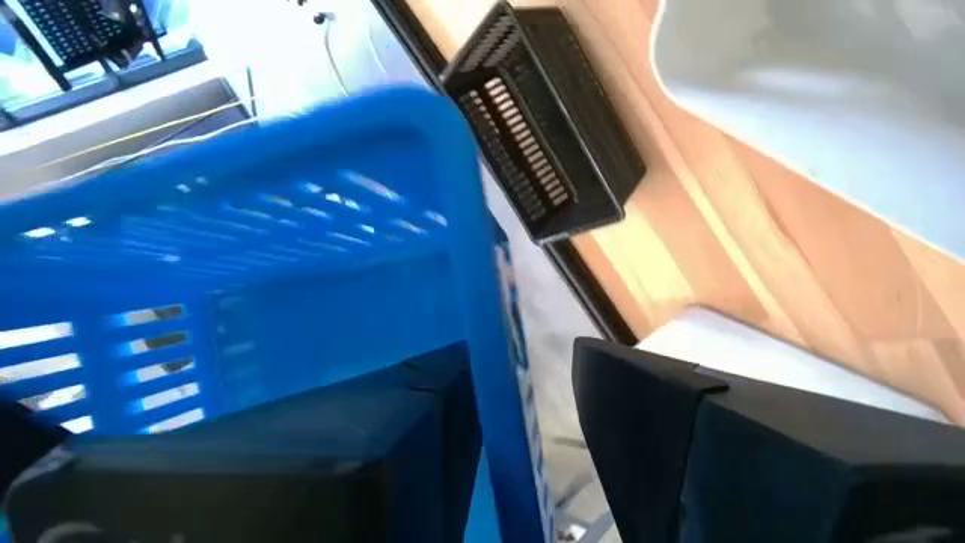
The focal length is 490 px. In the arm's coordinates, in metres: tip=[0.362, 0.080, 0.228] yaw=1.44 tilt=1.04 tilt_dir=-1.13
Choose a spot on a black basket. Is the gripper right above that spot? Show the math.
Black basket: at (520, 82)
Where the gripper would land: (956, 91)
Gap right in the image ≈ -0.254 m
Gap up in the image ≈ -0.091 m
Image right, in the arm's axes = (cos(yaw), sin(yaw)) = (cos(1.44), sin(1.44)) = (0.130, 0.991)
Image up, in the arm's axes = (-sin(yaw), cos(yaw)) = (-0.991, 0.130)
Move = gap right * image right + gap up * image up = -0.254 * (0.130, 0.991) + (-0.091) * (-0.991, 0.130) = (0.057, -0.264) m
Target = tip + move = (0.362, 0.080) + (0.057, -0.264) = (0.419, -0.184) m
Length of the move = sqrt(0.057^2 + (-0.264)^2) = 0.270 m
Lined up (within 0.02 m)? 0.270 >= 0.02, so no
